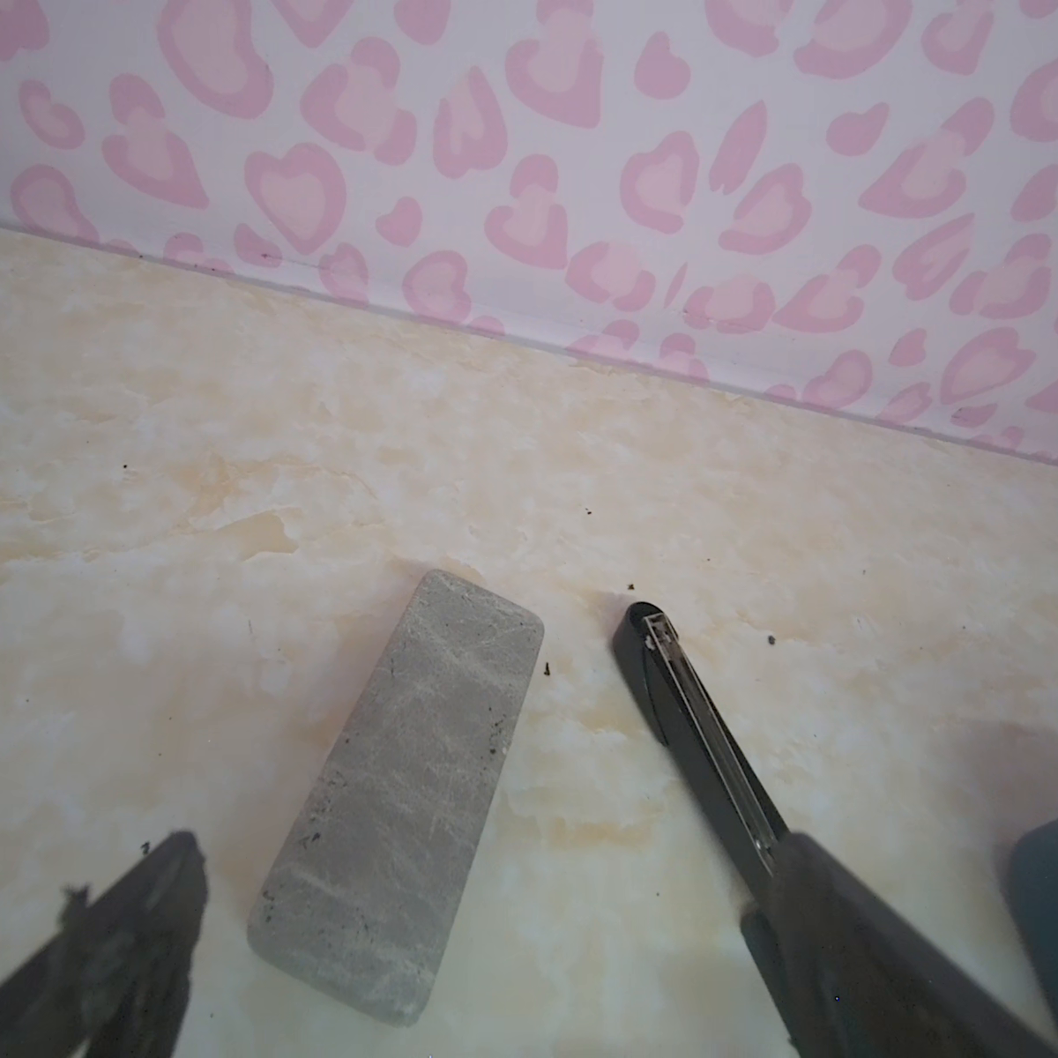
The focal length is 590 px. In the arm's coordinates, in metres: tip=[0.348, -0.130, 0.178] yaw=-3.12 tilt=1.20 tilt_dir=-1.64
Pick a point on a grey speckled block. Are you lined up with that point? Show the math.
Grey speckled block: at (354, 912)
Where the gripper would land if it went straight down: (378, 982)
Gap right in the picture ~ -0.010 m
Gap up in the picture ~ 0.017 m
Picture right, in the arm's axes = (cos(yaw), sin(yaw)) = (cos(-3.12), sin(-3.12)) = (-1.000, -0.022)
Picture up, in the arm's axes = (-sin(yaw), cos(yaw)) = (0.022, -1.000)
Move = gap right * picture right + gap up * picture up = -0.010 * (-1.000, -0.022) + 0.017 * (0.022, -1.000) = (0.010, -0.017) m
New position = tip + move = (0.348, -0.130) + (0.010, -0.017) = (0.358, -0.147) m
Length of the move = sqrt(0.010**2 + (-0.017)**2) = 0.01972 m
Lined up (within 0.02 m)? 0.01972 < 0.02, so yes
